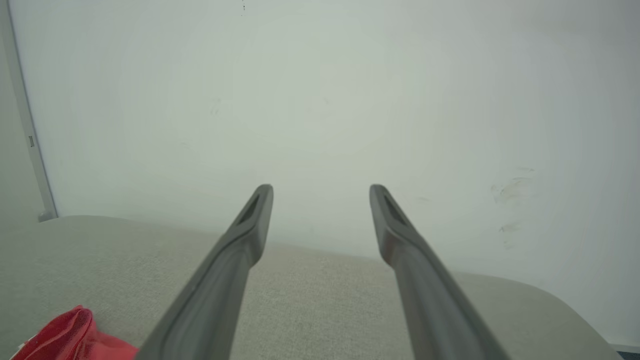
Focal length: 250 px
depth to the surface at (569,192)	52.1cm
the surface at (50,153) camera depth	82.6cm
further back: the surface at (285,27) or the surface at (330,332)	the surface at (285,27)
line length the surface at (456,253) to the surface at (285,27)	68.9cm
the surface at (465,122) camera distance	53.4cm
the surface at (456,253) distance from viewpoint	60.6cm
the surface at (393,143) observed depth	57.7cm
